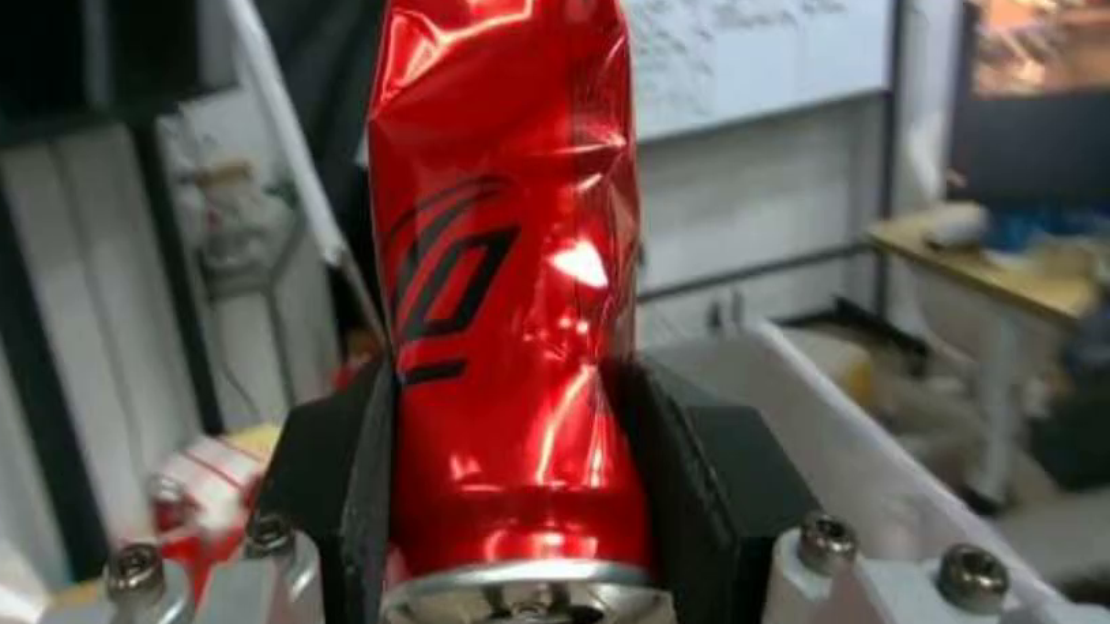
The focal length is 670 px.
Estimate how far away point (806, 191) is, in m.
2.65
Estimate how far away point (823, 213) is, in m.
2.69
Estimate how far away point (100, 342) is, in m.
0.96
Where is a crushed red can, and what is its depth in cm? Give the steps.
Location: (504, 180)
Edges: (381, 283), (633, 276)
Span in the image = √((633 - 381)² + (283 - 276)²) = 252 px
True span ≈ 4.7 cm
Distance from the camera = focal length × true span / span in the image = 670 × 4.7 / 252 = 12.5 cm
